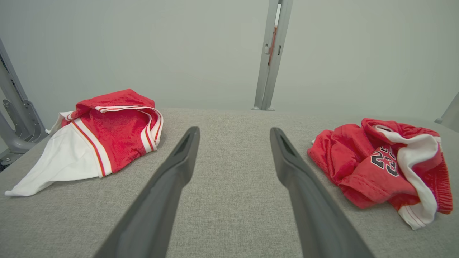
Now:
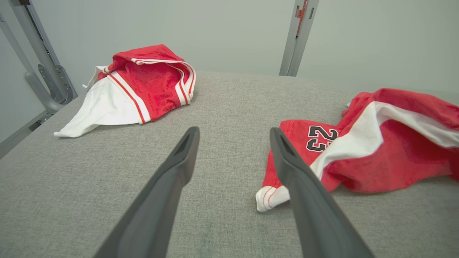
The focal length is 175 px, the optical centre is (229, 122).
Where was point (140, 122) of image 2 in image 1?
[100, 175]
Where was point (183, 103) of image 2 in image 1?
[148, 150]
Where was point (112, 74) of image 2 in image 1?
[75, 122]
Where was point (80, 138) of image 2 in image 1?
[34, 196]
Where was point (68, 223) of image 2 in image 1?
out of view
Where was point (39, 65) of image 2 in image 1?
[5, 100]
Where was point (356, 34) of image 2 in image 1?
[320, 67]
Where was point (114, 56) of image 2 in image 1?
[77, 104]
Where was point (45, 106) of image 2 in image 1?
[8, 144]
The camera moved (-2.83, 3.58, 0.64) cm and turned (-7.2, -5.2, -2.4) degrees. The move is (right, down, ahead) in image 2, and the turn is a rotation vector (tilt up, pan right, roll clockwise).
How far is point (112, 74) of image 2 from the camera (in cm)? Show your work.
Same point in image 1: (75, 122)
Lens distortion: small
Corrected for the turn = (75, 122) rotated by (7.2, 5.2, 2.4) degrees = (100, 95)
Disparity in y = 95 - 74 = 21 px
Pixels from centre = 95 - 122 = -27 px
Depth = (focal length × move down - pixels from centre × move ahead) / disparity = (175 × 3.58 - (-27) × 0.64) / 21 = (626.5 - (-17.28)) / 21 = 643.78 / 21 = 30.7 cm
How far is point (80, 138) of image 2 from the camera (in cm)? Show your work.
Same point in image 1: (34, 196)
Lens distortion: too large to triangulate
Estimated depth ≈ 23.3 cm
